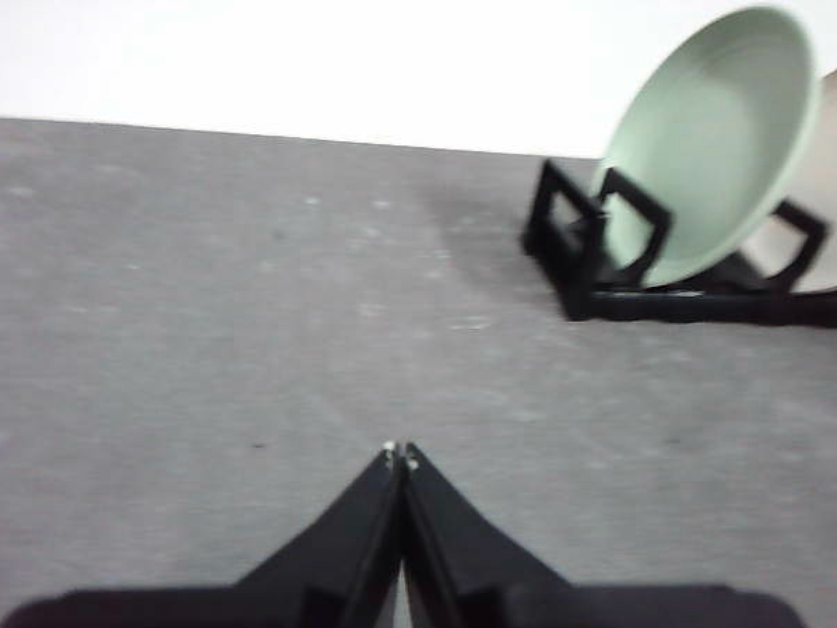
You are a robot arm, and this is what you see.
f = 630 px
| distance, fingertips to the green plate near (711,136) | 43 cm |
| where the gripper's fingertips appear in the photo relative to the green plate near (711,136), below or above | below |
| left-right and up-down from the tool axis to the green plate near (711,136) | right by 22 cm; up by 5 cm |
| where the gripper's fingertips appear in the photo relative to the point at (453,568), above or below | above |
